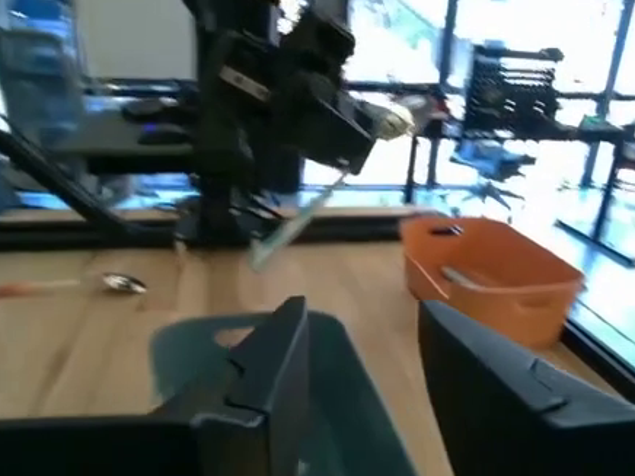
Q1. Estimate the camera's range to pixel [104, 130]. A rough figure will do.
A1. 116 cm

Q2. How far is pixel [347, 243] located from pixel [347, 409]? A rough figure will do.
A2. 41 cm

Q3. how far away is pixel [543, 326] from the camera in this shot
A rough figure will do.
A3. 46 cm

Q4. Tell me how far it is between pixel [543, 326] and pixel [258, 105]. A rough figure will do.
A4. 35 cm

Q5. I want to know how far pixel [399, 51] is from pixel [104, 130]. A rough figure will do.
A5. 280 cm

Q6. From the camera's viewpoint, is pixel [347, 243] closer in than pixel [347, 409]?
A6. no

